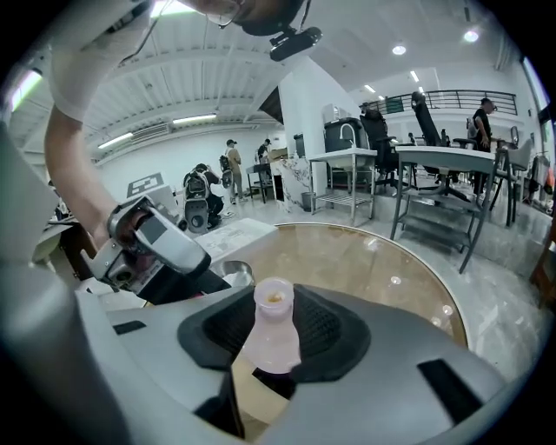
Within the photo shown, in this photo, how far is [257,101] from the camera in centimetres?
318.6

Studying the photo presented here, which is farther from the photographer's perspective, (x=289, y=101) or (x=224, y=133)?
(x=224, y=133)

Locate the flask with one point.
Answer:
[270,335]

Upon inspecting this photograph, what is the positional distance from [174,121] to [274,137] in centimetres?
375.8

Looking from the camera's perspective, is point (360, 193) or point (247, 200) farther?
point (247, 200)

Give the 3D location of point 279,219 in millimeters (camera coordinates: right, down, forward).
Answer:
(72, -28, 1695)

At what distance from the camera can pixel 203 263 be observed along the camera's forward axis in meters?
0.094

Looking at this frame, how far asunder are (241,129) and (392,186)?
499.6 centimetres

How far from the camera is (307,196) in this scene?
79.45 inches

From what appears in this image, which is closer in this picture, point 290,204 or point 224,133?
point 290,204

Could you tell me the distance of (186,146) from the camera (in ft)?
12.424

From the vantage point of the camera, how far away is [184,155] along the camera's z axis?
386.7 centimetres

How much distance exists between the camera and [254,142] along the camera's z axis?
4572mm

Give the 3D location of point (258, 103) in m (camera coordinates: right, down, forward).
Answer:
(-0.480, -3.709, 3.297)

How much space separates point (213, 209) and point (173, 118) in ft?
12.970

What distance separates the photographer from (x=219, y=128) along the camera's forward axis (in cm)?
396.9

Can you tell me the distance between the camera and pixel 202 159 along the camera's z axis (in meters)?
4.162

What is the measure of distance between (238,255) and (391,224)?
5.334 feet
